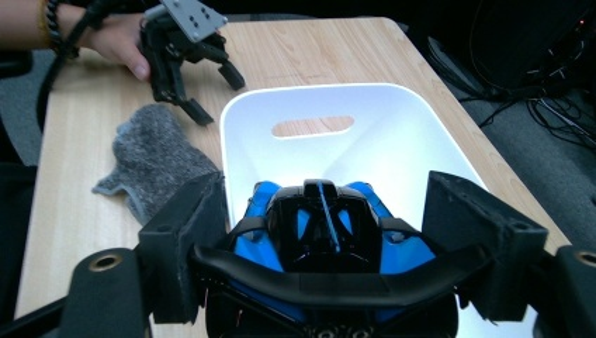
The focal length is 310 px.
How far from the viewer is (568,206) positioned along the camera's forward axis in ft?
4.412

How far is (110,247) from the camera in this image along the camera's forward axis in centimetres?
30.3

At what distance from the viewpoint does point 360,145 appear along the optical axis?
338 millimetres

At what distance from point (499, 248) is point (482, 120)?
179.0 centimetres

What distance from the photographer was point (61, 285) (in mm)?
278

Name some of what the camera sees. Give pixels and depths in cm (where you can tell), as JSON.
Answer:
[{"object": "open white bin", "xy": [392, 141], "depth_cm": 31.5}, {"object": "grey cloth", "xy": [151, 162]}]

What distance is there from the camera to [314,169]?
366mm

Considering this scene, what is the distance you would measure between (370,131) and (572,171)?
171.0 centimetres

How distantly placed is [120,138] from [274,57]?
0.931 ft

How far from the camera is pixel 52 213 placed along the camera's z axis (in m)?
0.312

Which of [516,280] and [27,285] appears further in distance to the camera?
[27,285]

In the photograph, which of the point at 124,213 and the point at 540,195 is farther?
the point at 540,195

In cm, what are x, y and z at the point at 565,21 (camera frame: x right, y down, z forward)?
(115.3, -63.1, 130.8)

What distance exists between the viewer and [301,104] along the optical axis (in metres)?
0.267

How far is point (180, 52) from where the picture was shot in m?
0.367

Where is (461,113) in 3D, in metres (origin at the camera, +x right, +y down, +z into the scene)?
(0.273, -0.092, 0.505)

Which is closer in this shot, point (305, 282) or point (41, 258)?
point (305, 282)

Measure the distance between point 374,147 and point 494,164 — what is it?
241mm
